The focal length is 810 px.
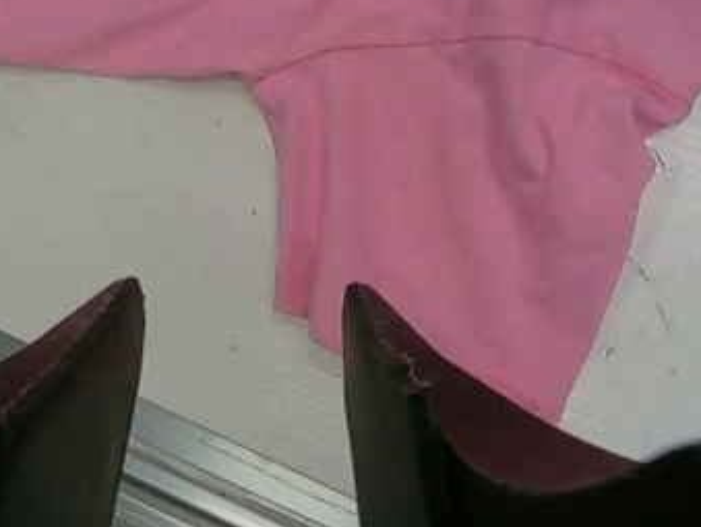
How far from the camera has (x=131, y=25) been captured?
0.360m

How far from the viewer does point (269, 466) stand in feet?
1.235

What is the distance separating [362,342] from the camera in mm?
117

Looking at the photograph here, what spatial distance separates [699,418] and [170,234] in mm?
240

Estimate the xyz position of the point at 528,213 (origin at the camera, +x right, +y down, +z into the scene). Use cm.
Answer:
(7.4, -2.1, 34.7)

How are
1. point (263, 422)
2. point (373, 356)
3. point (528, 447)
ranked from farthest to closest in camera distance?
point (263, 422)
point (373, 356)
point (528, 447)

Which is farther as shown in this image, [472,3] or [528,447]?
[472,3]

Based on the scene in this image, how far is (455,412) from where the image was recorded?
8.8 cm

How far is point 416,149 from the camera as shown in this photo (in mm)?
350

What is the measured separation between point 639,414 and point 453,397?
0.935 feet

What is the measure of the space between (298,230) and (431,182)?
0.061 metres

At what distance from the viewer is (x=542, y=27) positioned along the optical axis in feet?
1.112

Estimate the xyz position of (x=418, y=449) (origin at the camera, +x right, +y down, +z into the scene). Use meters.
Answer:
(0.006, 0.017, 0.078)

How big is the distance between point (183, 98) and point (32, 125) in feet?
0.255

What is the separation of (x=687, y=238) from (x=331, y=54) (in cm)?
16.6

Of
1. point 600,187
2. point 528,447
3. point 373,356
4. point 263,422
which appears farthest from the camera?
point 263,422

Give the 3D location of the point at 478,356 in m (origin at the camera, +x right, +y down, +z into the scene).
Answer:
(0.054, 0.039, 0.354)

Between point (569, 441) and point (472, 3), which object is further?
point (472, 3)

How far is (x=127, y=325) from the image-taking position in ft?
0.410

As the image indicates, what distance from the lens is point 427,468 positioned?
0.069 m

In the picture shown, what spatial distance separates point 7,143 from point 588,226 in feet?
0.884

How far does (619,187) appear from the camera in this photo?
0.340 m

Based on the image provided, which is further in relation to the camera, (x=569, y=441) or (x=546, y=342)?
(x=546, y=342)
